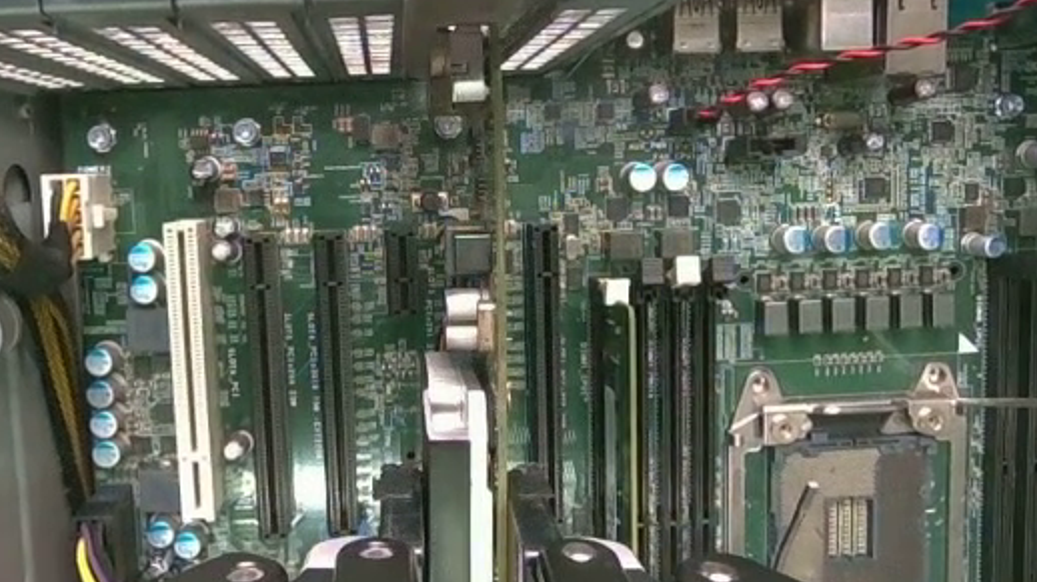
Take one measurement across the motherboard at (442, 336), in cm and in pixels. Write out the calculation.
Actual size ≈ 27.9 cm
Edge pixels: (84, 338), (987, 333)
Apparent size = √((987 − 84)² + (338 − 333)²) = 903 px
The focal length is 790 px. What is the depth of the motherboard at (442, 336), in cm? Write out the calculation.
Depth = focal length × actual size / apparent size = 790 × 27.9 / 903 = 24.4 cm
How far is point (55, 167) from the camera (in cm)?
23.3
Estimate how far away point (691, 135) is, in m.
0.237
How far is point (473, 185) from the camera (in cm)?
23.7
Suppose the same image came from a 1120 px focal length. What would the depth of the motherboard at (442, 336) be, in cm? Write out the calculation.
Depth = focal length × actual size / apparent size = 1120 × 27.9 / 903 = 34.6 cm
